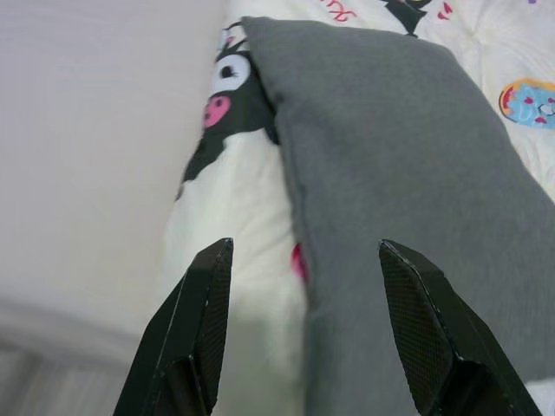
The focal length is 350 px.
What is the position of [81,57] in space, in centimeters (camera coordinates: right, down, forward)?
(-25.4, -19.1, 45.8)

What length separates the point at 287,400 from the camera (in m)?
0.258

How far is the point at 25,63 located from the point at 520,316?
57.5cm

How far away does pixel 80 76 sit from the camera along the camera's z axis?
0.437 metres

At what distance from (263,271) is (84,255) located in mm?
160

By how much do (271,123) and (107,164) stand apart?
0.582ft

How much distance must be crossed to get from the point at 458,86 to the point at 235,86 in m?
0.239

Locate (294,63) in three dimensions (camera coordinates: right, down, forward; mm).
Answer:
(17, -138, 346)

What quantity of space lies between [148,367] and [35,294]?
0.936 ft

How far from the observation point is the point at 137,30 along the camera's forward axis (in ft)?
1.661

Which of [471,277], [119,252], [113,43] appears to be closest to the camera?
[471,277]

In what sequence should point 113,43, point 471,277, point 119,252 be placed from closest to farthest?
point 471,277 < point 119,252 < point 113,43

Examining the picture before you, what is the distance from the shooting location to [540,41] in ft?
2.028

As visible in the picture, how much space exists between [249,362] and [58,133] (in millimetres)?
315

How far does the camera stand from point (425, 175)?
27.6 cm

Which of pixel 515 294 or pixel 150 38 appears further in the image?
pixel 150 38

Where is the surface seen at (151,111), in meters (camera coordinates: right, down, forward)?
(-0.149, -0.110, 0.417)

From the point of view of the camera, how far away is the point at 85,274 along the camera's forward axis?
0.304m

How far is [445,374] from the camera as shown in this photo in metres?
0.071

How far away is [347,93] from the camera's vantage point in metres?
0.317

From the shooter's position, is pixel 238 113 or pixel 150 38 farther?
pixel 150 38

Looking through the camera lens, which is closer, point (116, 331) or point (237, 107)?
point (116, 331)

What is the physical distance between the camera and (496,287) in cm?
24.5
